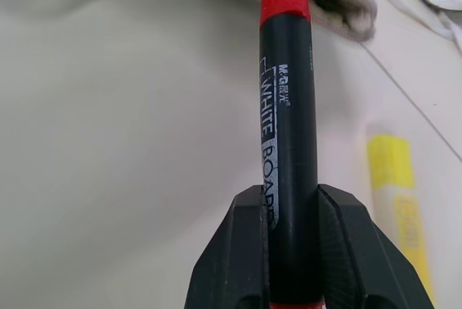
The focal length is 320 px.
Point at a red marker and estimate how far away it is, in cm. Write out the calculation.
Pixel: (285, 135)
Edge pixels: (262, 149), (316, 146)
Apparent size = √((316 − 262)² + (149 − 146)²) = 54 px
Physical size ≈ 1.6 cm
Distance from the camera = focal length × physical size ÷ apparent size = 320 × 1.6 ÷ 54 = 9.5 cm
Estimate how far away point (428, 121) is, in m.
0.242
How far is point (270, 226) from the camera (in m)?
0.087
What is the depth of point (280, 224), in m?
0.086
